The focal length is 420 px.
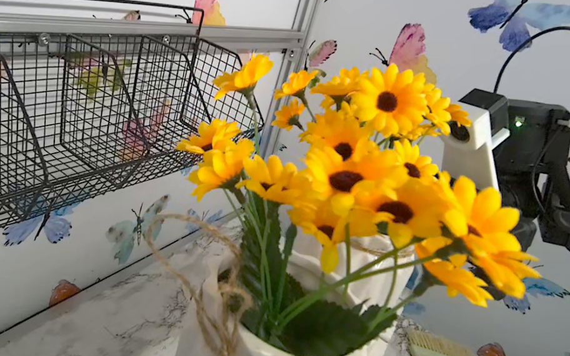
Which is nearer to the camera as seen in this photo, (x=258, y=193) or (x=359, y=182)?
(x=359, y=182)

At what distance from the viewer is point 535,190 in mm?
432

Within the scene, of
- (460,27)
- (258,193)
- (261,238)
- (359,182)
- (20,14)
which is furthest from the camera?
(460,27)

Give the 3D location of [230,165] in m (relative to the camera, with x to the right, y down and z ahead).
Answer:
(-0.025, -0.005, 0.183)

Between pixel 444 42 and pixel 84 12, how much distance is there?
2.088 feet

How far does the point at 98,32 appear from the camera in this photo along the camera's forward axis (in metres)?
0.43

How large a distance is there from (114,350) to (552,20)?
32.23 inches

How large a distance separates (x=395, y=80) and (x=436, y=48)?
2.056 ft

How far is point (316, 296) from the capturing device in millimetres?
189

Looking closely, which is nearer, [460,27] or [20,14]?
[20,14]

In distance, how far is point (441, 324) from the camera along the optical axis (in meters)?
0.95

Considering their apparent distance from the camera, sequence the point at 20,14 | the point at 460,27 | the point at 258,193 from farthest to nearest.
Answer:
the point at 460,27 > the point at 20,14 > the point at 258,193

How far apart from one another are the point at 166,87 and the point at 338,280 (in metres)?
0.49

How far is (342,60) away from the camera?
0.90m

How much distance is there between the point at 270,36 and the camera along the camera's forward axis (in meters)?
0.79

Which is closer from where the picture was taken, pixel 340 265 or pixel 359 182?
pixel 359 182

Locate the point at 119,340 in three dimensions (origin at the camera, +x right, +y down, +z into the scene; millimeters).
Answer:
(-243, 221, 592)

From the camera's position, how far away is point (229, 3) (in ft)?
2.22

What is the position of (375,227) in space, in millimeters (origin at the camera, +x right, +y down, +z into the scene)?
(31, 16, 166)

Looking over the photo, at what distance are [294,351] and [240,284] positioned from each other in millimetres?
36

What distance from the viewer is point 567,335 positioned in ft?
2.81

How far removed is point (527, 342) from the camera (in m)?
0.89

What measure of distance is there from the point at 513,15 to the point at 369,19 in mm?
227
